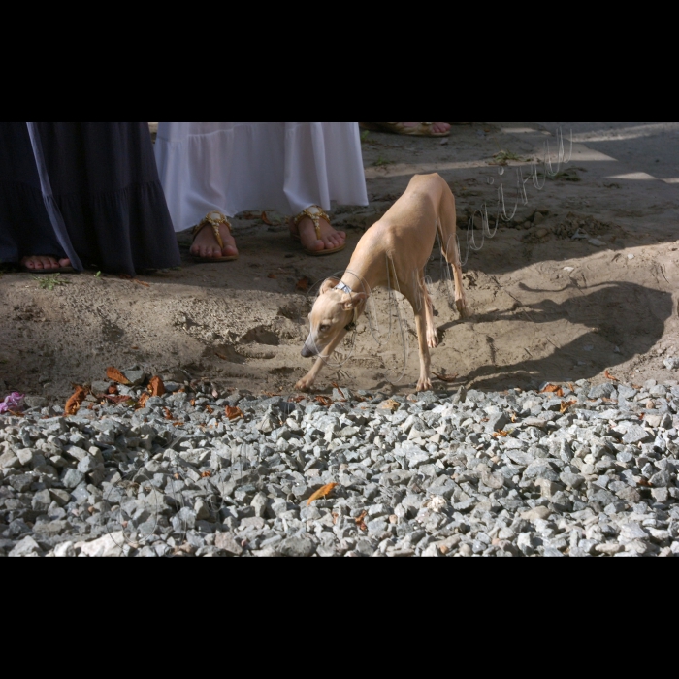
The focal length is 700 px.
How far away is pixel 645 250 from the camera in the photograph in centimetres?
524

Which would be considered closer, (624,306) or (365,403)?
(365,403)

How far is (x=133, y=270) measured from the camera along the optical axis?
4699mm

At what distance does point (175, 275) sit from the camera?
16.3 feet

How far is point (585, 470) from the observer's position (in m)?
2.99

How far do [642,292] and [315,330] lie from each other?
8.46 feet

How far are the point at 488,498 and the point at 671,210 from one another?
14.3 feet

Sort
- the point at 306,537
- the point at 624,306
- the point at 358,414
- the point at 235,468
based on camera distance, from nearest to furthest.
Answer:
the point at 306,537
the point at 235,468
the point at 358,414
the point at 624,306

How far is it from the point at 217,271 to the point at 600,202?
11.6ft

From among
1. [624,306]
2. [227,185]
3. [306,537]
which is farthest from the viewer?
[227,185]

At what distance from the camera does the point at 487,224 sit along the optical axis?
226 inches

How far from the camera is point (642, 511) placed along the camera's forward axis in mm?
2715

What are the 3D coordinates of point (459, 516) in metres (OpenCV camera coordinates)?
(0.45, 0.67, 2.66)

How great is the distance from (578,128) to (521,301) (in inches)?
235

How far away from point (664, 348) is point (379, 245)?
198cm

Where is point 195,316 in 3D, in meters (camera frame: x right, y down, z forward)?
(-0.92, -0.14, 4.46)

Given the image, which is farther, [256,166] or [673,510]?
[256,166]

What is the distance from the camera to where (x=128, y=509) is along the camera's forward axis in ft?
8.47

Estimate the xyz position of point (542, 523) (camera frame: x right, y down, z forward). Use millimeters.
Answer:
(749, 678, 2588)

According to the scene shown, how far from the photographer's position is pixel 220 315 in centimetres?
458

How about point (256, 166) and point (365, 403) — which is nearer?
point (365, 403)

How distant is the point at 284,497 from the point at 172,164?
333 centimetres

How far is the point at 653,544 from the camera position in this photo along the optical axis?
8.09 ft
